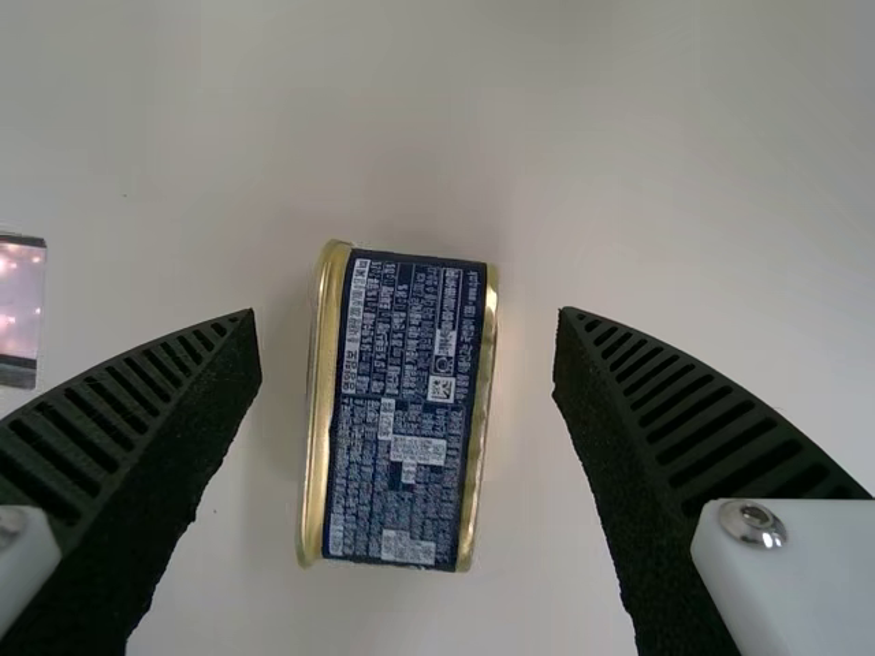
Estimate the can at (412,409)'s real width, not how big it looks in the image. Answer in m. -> 0.050 m
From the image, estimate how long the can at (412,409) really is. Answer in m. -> Somewhere around 0.089 m.
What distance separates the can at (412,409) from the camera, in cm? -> It's about 14.8 cm away.
